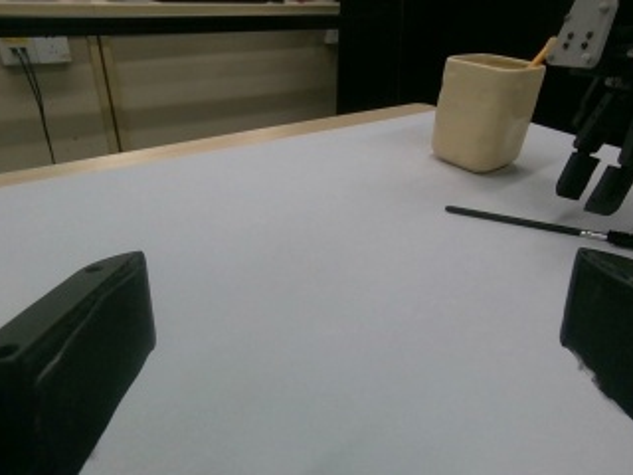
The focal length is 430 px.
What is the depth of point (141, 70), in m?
1.430
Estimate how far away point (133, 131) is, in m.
1.510
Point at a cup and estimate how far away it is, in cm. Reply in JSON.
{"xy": [491, 88], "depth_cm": 42.3}
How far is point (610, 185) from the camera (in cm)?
34.2
